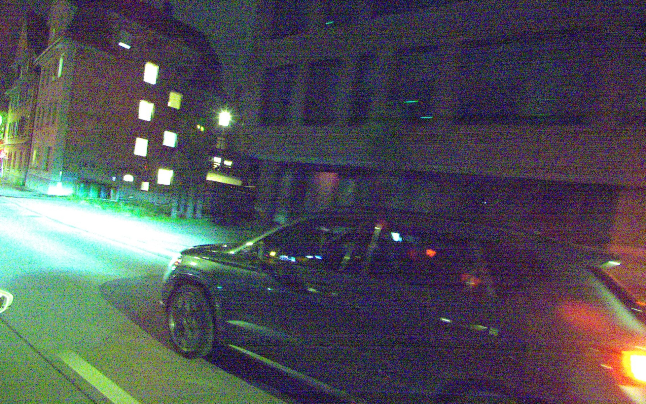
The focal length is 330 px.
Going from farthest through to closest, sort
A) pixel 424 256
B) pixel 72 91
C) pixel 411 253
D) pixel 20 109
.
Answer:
pixel 20 109 > pixel 72 91 > pixel 424 256 > pixel 411 253

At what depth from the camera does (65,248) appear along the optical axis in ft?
23.3

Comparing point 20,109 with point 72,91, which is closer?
point 72,91

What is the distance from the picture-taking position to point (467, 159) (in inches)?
445

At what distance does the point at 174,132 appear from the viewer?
27869mm

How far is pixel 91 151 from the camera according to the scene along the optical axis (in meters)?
23.5

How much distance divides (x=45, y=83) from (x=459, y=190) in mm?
31242

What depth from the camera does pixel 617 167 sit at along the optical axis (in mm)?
9312

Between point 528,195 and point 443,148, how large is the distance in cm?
365

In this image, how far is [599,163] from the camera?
9507 mm

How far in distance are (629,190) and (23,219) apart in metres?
19.3

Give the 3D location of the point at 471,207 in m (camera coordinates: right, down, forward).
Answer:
(5.71, -0.14, 12.86)

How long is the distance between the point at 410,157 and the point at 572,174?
492 cm

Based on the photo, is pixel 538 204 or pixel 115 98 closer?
pixel 538 204

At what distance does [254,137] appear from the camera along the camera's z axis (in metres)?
16.8

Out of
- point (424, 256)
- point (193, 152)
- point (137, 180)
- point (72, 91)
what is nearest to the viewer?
point (424, 256)

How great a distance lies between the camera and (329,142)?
14.3 meters

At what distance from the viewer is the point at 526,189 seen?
39.7 ft

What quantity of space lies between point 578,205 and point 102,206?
837 inches

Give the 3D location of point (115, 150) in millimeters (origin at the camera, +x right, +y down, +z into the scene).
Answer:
(-15500, -4318, 24617)

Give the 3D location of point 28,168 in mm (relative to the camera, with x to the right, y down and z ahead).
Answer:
(-26843, -3674, 30067)

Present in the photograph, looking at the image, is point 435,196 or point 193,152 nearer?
point 435,196

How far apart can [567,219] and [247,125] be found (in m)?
14.4
